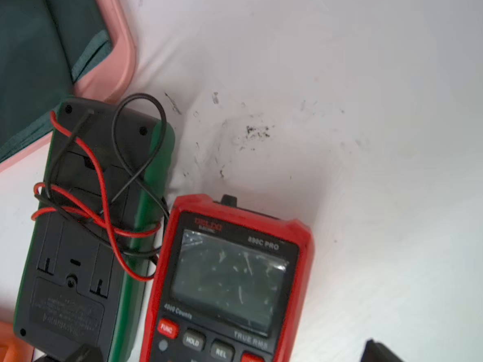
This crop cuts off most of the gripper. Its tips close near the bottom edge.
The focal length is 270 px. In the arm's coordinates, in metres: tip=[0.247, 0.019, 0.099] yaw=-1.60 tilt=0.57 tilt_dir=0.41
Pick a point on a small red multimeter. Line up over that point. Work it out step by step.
Small red multimeter: pixel (232, 275)
Going straight down, the gripper lands at: (254, 313)
Offset right in the picture ≈ -0.011 m
Offset up in the picture ≈ 0.017 m
Picture right, in the arm's axes = (cos(yaw), sin(yaw)) = (cos(-1.60), sin(-1.60)) = (-0.029, -1.000)
Picture up, in the arm's axes = (-sin(yaw), cos(yaw)) = (1.000, -0.029)
Move = offset right × picture right + offset up × picture up = -0.011 × (-0.029, -1.000) + 0.017 × (1.000, -0.029) = (0.017, 0.011) m
Target = tip + move = (0.247, 0.019) + (0.017, 0.011) = (0.264, 0.030) m
Distance to move = √(0.017² + 0.011²) = 0.02025 m
Lined up before the move (within 0.02 m)? 0.02025 ≥ 0.02, so no
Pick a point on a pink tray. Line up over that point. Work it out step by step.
Pink tray: pixel (104, 83)
Going straight down, the gripper lands at: (254, 313)
Offset right in the picture ≈ -0.128 m
Offset up in the picture ≈ 0.141 m
Picture right, in the arm's axes = (cos(yaw), sin(yaw)) = (cos(-1.60), sin(-1.60)) = (-0.029, -1.000)
Picture up, in the arm's axes = (-sin(yaw), cos(yaw)) = (1.000, -0.029)
Move = offset right × picture right + offset up × picture up = -0.128 × (-0.029, -1.000) + 0.141 × (1.000, -0.029) = (0.145, 0.124) m
Target = tip + move = (0.247, 0.019) + (0.145, 0.124) = (0.392, 0.143) m
Distance to move = √(0.145² + 0.124²) = 0.191 m
Lined up before the move (within 0.02 m)? 0.191 ≥ 0.02, so no
